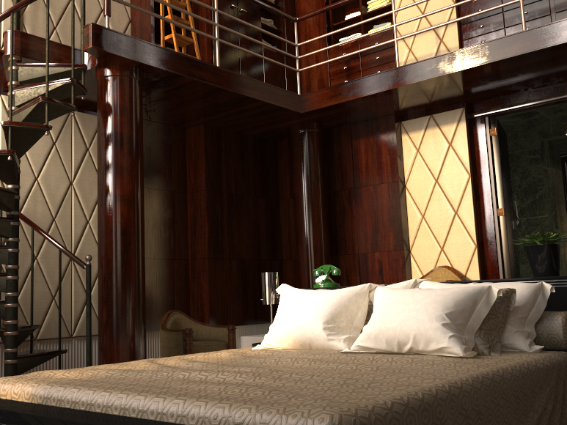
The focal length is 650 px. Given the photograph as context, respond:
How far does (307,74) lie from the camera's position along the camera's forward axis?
21.9ft

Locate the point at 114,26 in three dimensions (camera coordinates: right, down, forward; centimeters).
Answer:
(-145, -160, 547)

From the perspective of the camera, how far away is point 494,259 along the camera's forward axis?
5.45 m

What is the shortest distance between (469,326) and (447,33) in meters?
3.88

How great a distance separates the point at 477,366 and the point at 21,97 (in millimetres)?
3223

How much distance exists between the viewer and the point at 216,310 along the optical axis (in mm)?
5710

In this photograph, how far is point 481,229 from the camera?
5531 mm

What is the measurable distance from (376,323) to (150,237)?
334 cm

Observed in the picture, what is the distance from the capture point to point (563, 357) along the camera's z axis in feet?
8.05

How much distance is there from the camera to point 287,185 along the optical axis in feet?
21.5

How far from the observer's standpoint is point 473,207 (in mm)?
5461

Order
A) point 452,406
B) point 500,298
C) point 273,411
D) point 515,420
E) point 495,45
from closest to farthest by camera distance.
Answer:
point 273,411 → point 452,406 → point 515,420 → point 500,298 → point 495,45

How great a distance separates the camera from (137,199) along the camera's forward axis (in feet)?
14.0

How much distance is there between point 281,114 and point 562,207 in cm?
322

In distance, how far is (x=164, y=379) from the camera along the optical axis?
6.44 feet

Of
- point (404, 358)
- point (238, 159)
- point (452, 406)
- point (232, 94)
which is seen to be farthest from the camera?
point (238, 159)

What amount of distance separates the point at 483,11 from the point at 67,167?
331 centimetres

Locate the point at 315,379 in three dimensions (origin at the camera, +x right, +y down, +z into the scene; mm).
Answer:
(88, 460, 1807)

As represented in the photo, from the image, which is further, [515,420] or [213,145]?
[213,145]

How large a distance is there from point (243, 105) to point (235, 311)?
1871mm

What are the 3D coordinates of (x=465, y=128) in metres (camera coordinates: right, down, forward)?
(1.52, -0.71, 5.55)

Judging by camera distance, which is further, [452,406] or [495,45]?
[495,45]

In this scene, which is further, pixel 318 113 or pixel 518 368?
pixel 318 113
